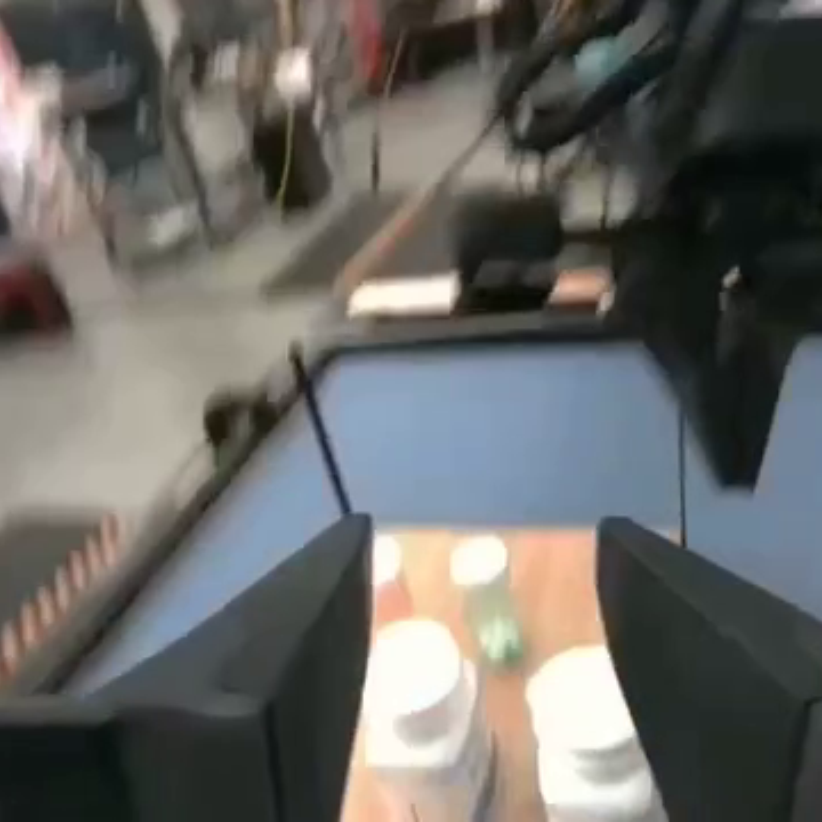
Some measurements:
Lateral shift needed to align the end effector with the white-capped medicine bottle @ (425, 731)?
It comes to 0.9 centimetres to the left.
For the hand to aim right at the white-capped medicine bottle @ (425, 731), up or down according to its camera?
Move down in the image.
How far does the arm still need to advance before the fingertips are even with the small bottle @ (482, 555)?
Around 20.2 centimetres to go.
